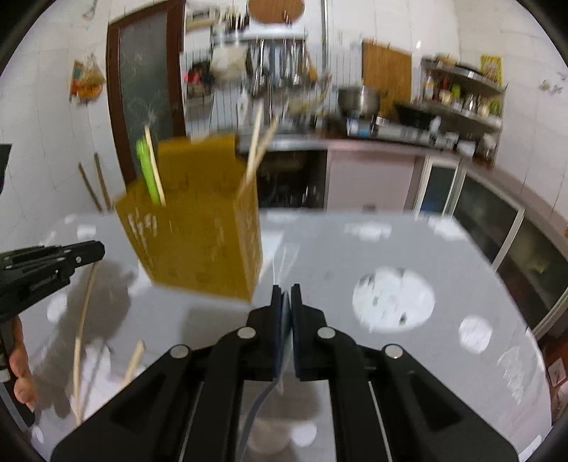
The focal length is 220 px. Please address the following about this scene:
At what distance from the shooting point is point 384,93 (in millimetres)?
937

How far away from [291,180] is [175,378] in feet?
4.280

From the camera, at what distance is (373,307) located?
22.6 centimetres

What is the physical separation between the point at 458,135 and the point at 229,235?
2008 millimetres

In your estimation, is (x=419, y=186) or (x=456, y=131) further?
(x=456, y=131)

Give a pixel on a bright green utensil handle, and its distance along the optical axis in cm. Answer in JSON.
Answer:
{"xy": [147, 171], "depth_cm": 22.6}

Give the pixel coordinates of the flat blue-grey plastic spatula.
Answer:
[283, 320]

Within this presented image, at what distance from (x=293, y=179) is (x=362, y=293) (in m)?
1.124

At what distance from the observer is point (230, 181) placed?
23.8cm

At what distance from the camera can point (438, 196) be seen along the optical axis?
1.116 meters

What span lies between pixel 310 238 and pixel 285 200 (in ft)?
3.486

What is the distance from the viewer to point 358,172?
1.034 m

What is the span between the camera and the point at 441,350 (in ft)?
0.549

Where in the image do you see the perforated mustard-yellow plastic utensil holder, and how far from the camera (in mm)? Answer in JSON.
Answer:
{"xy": [199, 242], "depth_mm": 197}

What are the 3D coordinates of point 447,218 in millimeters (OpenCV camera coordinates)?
(348, -32, 373)

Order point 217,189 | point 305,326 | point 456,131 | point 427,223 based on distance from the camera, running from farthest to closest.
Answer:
point 456,131, point 427,223, point 217,189, point 305,326

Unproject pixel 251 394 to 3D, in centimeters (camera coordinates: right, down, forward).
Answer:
(-3.0, 14.3, 15.4)

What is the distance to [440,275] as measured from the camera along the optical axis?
0.256 meters

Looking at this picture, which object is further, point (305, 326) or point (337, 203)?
point (337, 203)

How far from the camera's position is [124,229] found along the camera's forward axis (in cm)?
20.4
